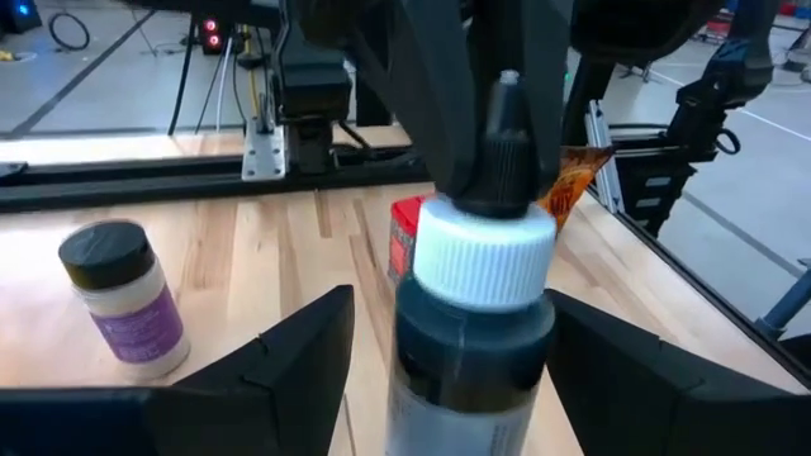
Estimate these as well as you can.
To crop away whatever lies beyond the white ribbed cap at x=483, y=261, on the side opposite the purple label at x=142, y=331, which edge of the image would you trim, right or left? Right
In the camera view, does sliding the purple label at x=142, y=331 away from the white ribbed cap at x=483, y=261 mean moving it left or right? Left
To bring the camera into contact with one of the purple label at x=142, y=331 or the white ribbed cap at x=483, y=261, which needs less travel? The white ribbed cap
